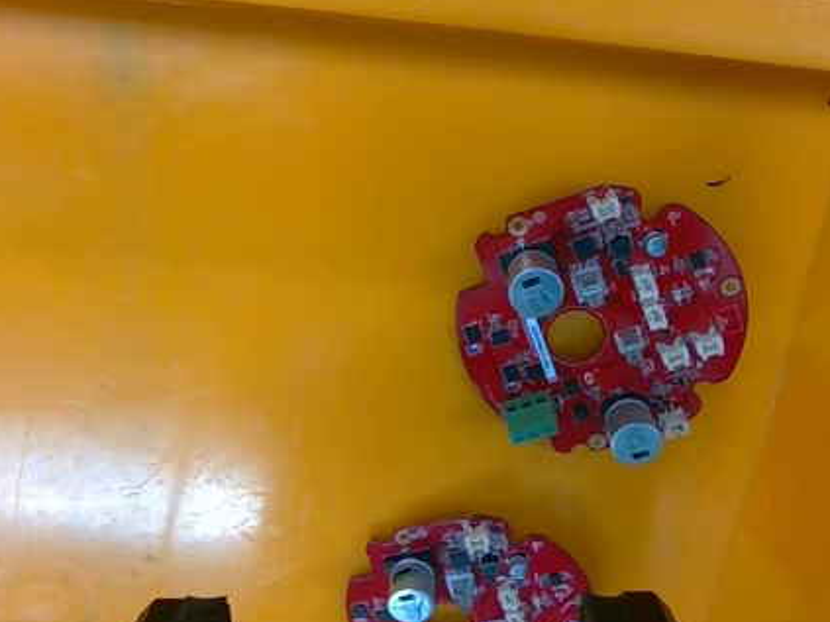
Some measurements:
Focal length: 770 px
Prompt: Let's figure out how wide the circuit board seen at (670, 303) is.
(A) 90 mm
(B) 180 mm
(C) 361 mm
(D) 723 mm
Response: (A) 90 mm

